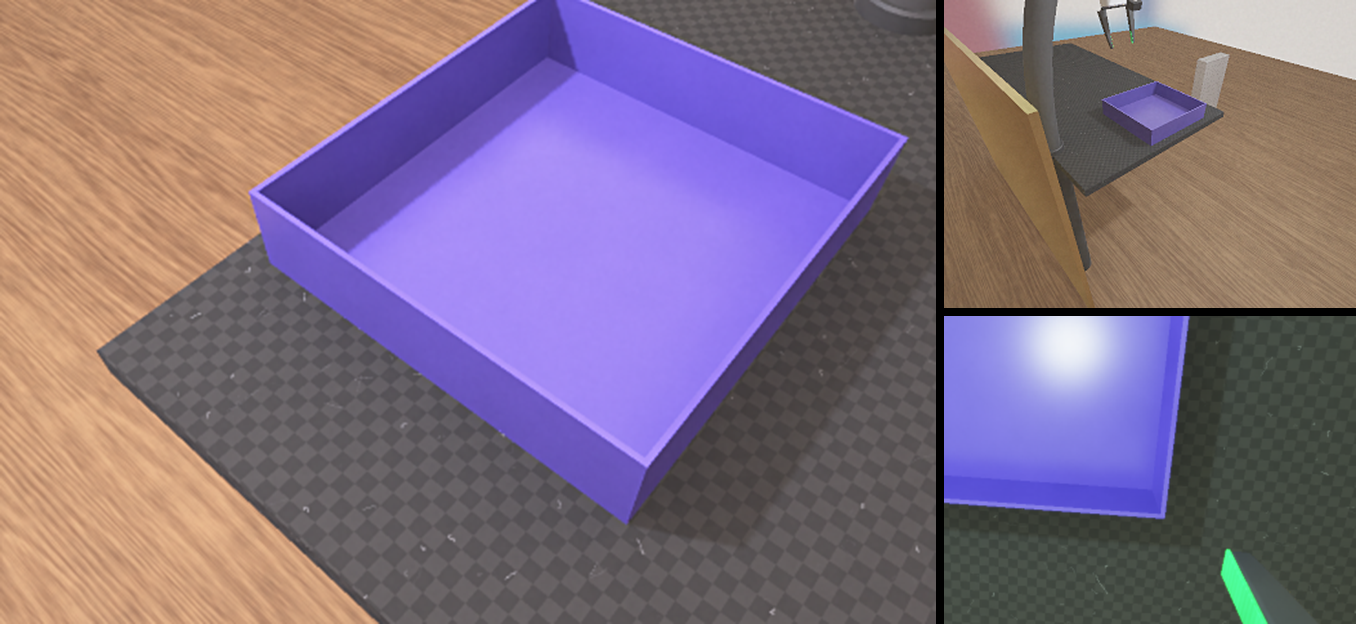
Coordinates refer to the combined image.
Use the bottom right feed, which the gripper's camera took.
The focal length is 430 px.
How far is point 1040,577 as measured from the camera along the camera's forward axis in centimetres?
43.0

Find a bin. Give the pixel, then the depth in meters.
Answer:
(978, 320), 0.355 meters

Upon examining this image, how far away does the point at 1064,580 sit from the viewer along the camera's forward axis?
434mm

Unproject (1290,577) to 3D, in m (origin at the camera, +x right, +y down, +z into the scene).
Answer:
(0.137, 0.107, 0.457)

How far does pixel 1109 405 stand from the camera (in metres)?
0.39

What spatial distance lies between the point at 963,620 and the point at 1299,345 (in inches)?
16.75

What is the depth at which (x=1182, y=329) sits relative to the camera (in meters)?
0.32

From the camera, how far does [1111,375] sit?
1.251 ft

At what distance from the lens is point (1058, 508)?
0.34m

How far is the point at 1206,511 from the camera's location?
0.43 m

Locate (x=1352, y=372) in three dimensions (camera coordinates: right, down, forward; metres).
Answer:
(0.170, -0.084, 0.408)

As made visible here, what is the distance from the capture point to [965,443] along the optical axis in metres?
0.38
